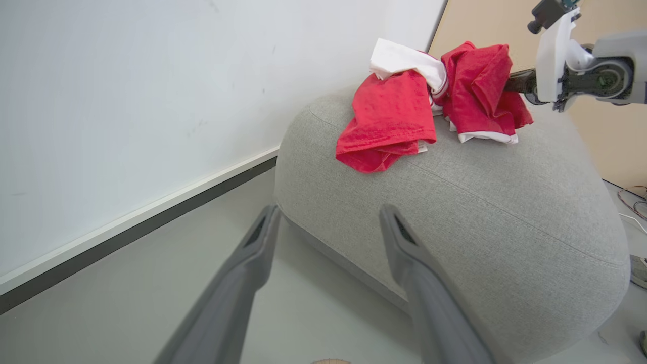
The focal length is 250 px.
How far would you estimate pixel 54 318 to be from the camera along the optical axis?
15.10 inches

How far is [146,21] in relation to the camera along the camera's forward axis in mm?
356

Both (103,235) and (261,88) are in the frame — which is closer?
(103,235)

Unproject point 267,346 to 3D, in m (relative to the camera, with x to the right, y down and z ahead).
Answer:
(-0.100, 0.270, 0.427)

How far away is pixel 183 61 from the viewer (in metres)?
0.429

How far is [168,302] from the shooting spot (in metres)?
0.446

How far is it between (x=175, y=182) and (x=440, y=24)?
137.3 cm

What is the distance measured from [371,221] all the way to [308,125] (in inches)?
7.53

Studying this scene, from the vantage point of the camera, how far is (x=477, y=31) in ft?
3.646

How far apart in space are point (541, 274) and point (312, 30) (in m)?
0.706

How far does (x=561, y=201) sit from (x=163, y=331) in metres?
0.639

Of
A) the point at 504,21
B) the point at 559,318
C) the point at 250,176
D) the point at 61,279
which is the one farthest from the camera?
the point at 504,21

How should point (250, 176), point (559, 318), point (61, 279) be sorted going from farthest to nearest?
point (250, 176), point (61, 279), point (559, 318)

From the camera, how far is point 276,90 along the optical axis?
65.5 centimetres

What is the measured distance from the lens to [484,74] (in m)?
0.321

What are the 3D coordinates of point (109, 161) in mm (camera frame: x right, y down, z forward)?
(-370, -54, 410)

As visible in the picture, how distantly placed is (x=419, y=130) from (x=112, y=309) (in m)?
0.587

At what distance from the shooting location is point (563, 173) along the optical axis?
1.151ft

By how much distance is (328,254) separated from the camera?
0.513 meters

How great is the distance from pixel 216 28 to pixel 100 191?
363 mm

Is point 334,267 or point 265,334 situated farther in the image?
point 334,267

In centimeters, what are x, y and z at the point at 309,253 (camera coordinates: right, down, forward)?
(-3.4, 14.4, 59.1)

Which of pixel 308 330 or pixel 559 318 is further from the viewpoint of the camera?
pixel 308 330
